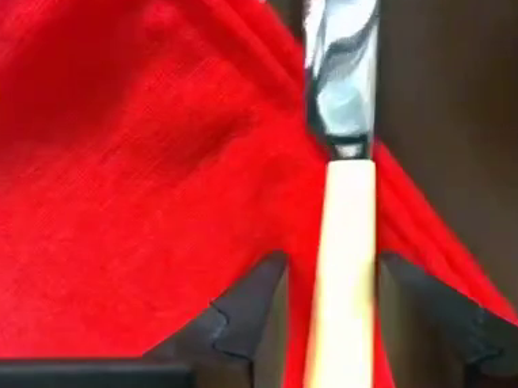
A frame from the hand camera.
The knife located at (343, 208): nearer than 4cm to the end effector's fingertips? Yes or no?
yes

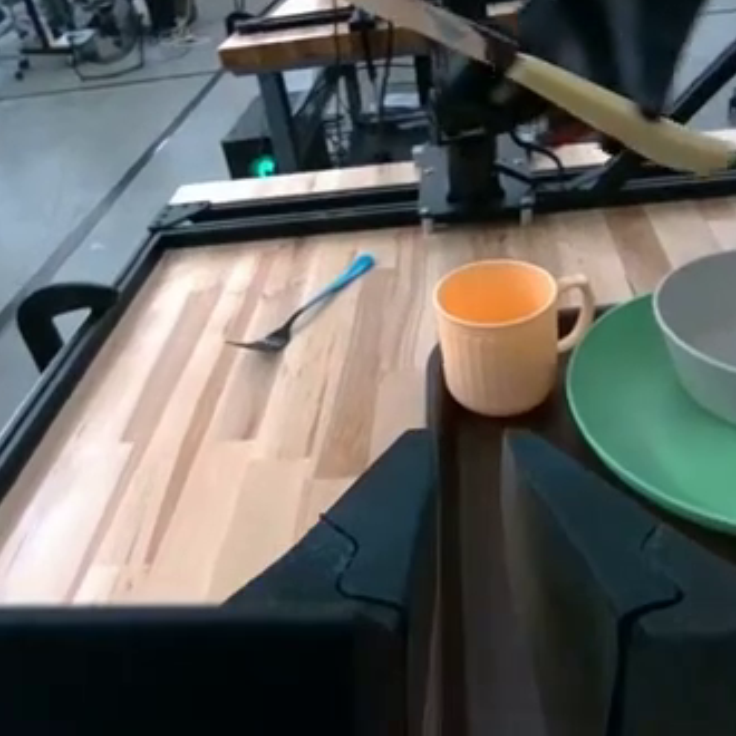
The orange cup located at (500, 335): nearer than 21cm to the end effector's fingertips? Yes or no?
no

